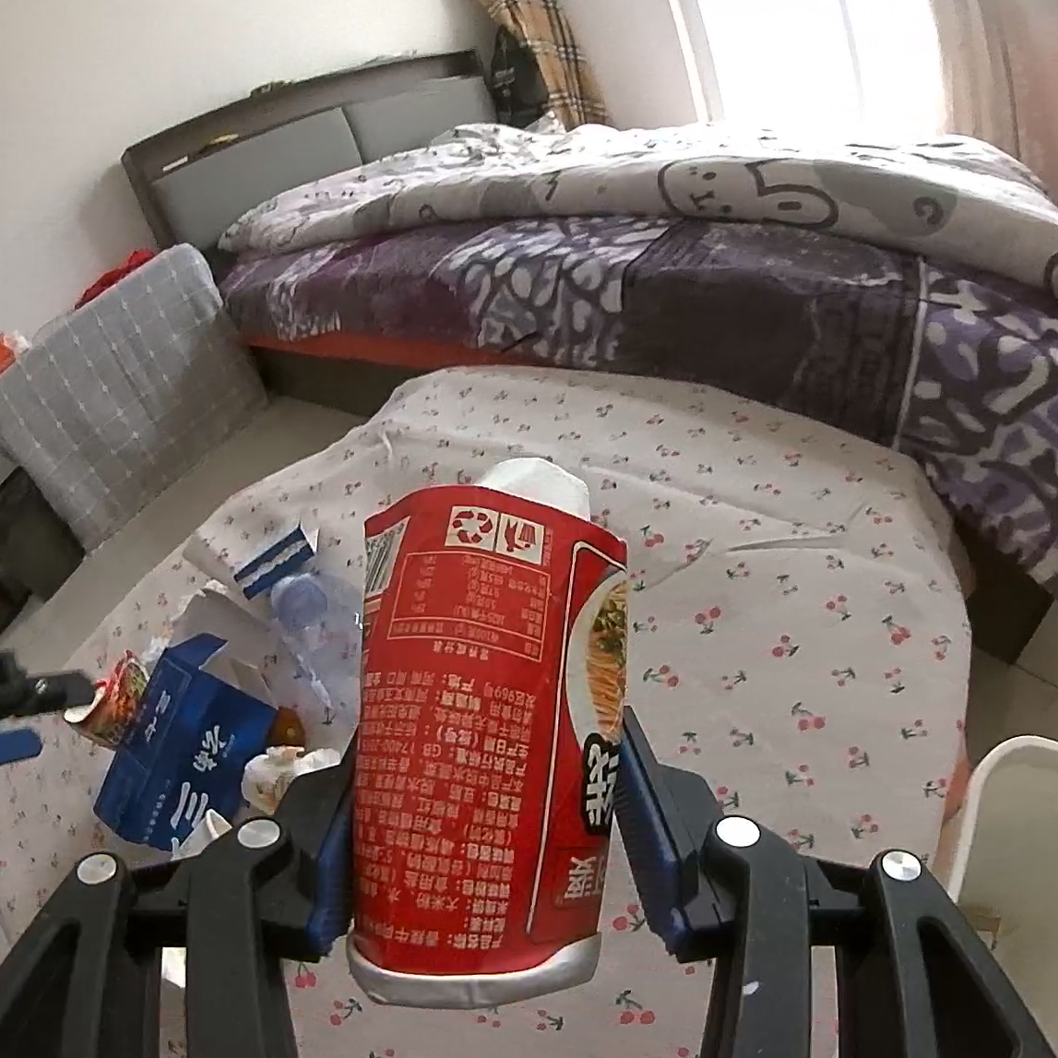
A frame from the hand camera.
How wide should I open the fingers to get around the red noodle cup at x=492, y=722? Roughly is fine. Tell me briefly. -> The red noodle cup at x=492, y=722 measures 4 centimeters across.
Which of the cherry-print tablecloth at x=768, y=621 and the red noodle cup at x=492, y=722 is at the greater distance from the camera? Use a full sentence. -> Checking the cherry-print tablecloth at x=768, y=621 against the red noodle cup at x=492, y=722, the farther from the camera turns out to be the cherry-print tablecloth.
